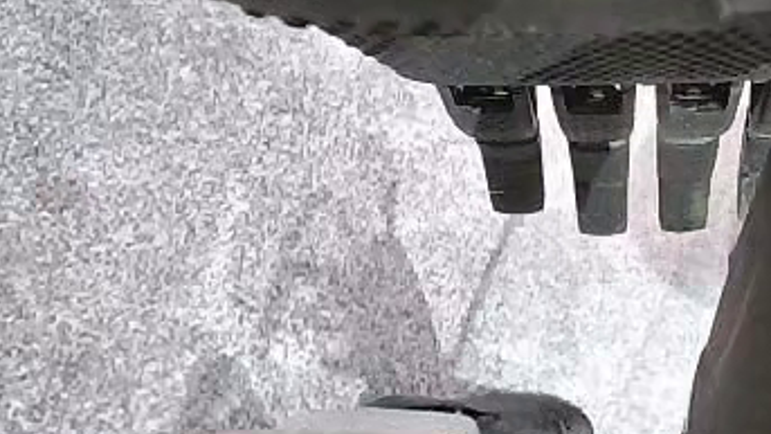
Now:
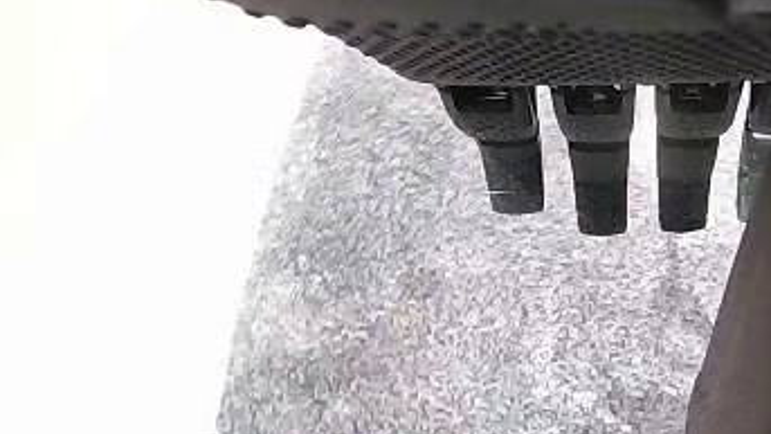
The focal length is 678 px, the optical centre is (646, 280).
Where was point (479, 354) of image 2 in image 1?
[134, 273]
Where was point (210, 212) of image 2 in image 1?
out of view
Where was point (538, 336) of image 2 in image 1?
[208, 255]
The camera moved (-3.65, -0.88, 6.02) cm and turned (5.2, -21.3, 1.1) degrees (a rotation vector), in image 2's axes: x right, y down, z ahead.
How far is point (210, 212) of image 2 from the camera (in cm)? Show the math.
Match in image 1: out of view, so can't triangulate
Estimated depth: about 60.7 cm
